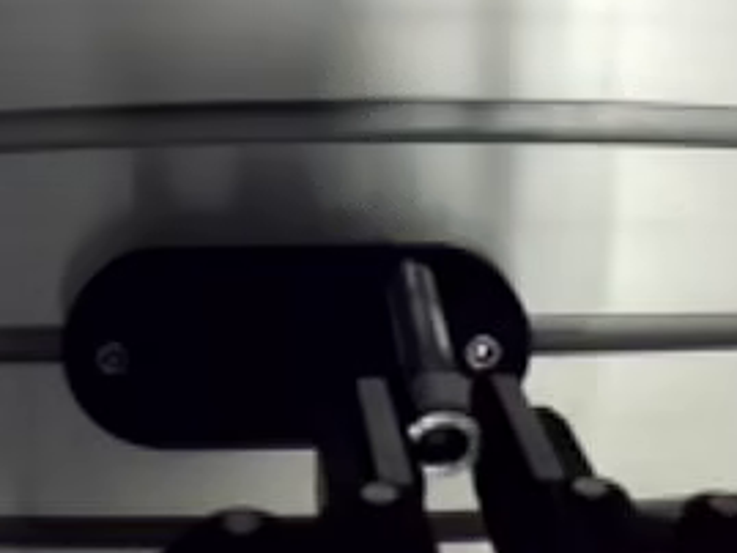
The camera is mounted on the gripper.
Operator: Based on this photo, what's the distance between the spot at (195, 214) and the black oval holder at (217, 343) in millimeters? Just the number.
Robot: 29
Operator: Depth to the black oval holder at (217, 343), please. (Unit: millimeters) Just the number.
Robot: 226
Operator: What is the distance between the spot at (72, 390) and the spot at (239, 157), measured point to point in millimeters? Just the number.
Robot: 64
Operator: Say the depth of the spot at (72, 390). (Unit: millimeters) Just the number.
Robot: 227
